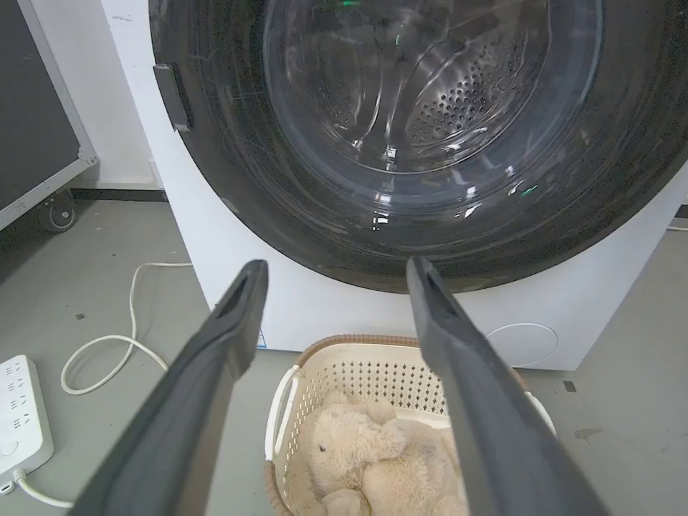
closer to camera (point (x=569, y=345) vs point (x=266, y=351)):
point (x=569, y=345)
sensor-to-point (x=70, y=484) distance (mm):
504
point (x=15, y=167) depth value (mm):
836
depth to point (x=299, y=430) (mm):
453
